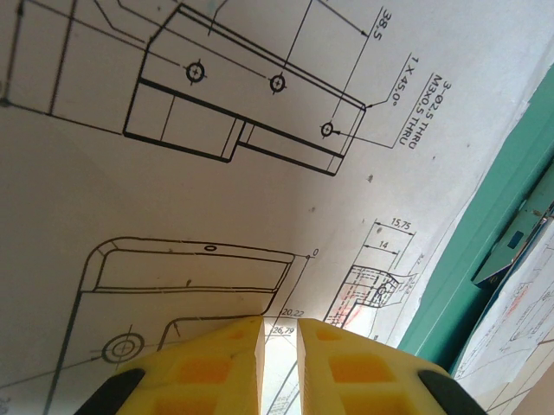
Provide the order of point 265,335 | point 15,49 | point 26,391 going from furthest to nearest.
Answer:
point 265,335
point 26,391
point 15,49

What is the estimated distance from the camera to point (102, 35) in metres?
0.05

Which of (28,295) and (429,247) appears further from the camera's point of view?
(429,247)

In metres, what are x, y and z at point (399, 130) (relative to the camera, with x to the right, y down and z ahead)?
(0.030, -0.019, 0.083)

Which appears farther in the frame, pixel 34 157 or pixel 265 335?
pixel 265 335

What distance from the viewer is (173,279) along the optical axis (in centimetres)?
7.1

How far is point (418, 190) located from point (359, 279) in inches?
1.24

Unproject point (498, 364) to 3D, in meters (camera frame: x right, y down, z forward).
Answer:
(0.173, 0.120, 0.263)

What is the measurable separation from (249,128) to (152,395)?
0.05 m

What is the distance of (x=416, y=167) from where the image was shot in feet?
0.30

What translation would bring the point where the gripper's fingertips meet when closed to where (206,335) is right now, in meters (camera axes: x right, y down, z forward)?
(-0.018, -0.005, -0.014)

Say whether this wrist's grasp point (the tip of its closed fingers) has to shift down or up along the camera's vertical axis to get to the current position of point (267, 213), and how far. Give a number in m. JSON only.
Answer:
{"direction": "up", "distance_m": 0.033}

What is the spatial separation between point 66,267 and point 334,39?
2.48 inches

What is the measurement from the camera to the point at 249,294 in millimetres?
84

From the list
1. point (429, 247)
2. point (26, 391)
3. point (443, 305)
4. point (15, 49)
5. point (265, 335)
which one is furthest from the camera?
point (443, 305)

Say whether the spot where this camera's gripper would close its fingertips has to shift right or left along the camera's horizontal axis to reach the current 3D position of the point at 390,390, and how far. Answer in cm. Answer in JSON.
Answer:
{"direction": "right", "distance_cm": 1.9}

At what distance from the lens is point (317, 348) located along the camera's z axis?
0.238 feet

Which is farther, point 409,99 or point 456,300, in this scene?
point 456,300

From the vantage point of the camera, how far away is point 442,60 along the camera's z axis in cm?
7.9

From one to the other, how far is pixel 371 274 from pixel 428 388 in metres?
0.05

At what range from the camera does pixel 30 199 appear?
0.167ft

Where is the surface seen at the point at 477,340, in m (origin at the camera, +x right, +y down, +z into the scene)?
(0.110, 0.071, 0.185)

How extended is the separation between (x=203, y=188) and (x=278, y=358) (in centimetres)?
6.5

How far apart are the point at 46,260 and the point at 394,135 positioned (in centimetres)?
7.7

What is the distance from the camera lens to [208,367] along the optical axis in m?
0.07

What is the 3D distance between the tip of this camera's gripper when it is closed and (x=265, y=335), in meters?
0.005

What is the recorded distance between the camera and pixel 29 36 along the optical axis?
0.04 m
